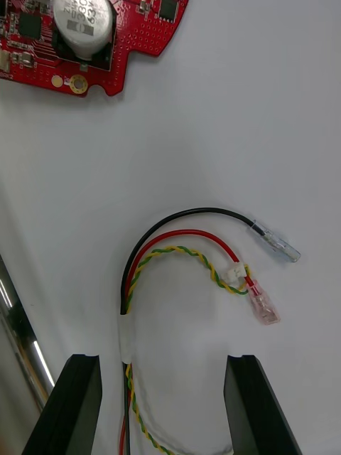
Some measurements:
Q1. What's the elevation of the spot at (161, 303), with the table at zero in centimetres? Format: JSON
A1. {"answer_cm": 0}

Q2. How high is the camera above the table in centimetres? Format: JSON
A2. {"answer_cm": 11}

